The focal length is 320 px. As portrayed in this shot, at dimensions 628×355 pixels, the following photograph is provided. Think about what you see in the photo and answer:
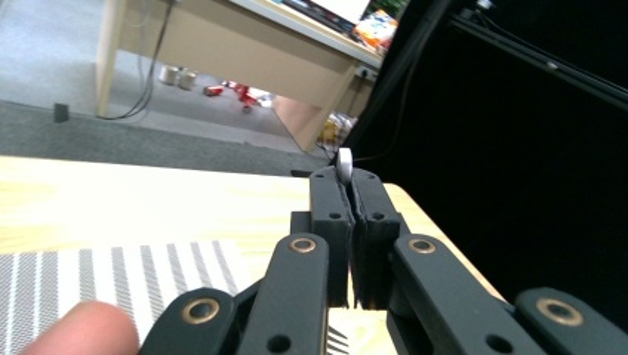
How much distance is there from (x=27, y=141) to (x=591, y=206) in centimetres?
193.5

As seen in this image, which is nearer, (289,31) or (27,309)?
(27,309)

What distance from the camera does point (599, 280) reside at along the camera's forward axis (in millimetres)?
952

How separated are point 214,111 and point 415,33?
4.097ft

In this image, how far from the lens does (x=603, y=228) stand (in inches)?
37.51

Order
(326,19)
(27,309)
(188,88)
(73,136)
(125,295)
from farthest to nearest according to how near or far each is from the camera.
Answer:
(188,88)
(326,19)
(73,136)
(125,295)
(27,309)

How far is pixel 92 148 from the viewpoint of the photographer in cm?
129.4

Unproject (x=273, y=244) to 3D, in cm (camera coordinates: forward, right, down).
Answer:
(37.5, -4.8, 7.8)

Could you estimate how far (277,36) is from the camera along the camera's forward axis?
5.132 ft

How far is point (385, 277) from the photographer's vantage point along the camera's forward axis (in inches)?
3.26

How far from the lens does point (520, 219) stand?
1.12m

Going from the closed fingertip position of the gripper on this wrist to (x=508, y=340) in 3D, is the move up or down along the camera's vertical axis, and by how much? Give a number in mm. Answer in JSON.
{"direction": "down", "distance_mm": 17}

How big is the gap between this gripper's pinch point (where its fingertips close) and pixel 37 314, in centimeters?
23.7

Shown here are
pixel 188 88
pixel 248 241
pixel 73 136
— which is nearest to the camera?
pixel 248 241

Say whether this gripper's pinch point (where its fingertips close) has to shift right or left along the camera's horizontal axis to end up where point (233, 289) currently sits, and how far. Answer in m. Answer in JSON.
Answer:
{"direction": "left", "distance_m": 0.086}

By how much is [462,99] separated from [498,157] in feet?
0.95

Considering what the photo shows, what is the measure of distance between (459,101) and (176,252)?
133.6 cm

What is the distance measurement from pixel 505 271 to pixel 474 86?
72.3 cm

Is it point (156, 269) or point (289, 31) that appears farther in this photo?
point (289, 31)

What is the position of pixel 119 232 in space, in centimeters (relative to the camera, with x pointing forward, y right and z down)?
(29.1, -17.8, 5.0)

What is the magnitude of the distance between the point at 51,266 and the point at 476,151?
134.3 centimetres

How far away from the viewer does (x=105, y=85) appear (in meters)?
1.43

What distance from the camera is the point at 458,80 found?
1.35 meters

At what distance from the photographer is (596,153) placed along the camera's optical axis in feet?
3.21

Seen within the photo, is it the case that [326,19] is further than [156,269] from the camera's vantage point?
Yes

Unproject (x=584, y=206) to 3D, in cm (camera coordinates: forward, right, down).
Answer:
(99.3, 84.2, 8.9)

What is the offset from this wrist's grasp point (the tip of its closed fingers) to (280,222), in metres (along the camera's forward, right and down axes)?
(0.300, -0.052, 0.050)
